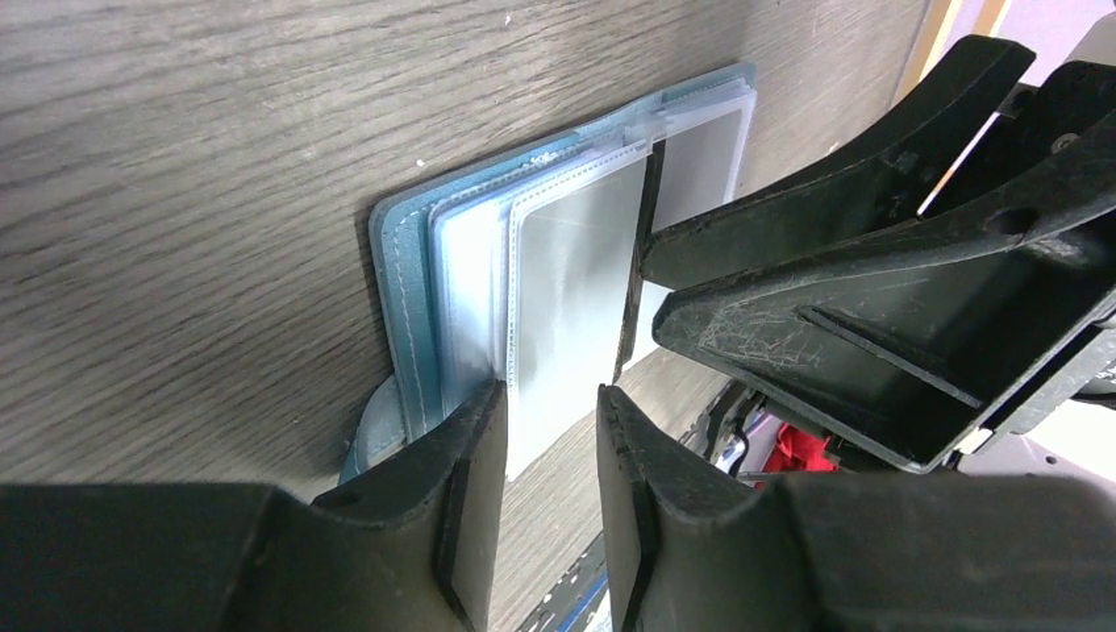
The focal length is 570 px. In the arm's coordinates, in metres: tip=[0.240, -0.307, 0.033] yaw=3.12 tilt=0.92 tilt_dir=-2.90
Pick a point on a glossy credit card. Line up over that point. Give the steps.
Glossy credit card: pixel (575, 283)
Where the gripper would land: (517, 370)
Offset right in the image ≈ 0.024 m
Offset up in the image ≈ 0.017 m
Image right, in the arm's axes = (cos(yaw), sin(yaw)) = (cos(3.12), sin(3.12)) = (-1.000, 0.022)
Image up, in the arm's axes = (-sin(yaw), cos(yaw)) = (-0.022, -1.000)
Move = offset right × image right + offset up × image up = 0.024 × (-1.000, 0.022) + 0.017 × (-0.022, -1.000) = (-0.024, -0.016) m
Goal = tip + move = (0.240, -0.307) + (-0.024, -0.016) = (0.216, -0.323) m
Length of the move = √((-0.024)² + (-0.016)²) = 0.029 m
Lined up already (within 0.02 m)? 0.029 ≥ 0.02, so no
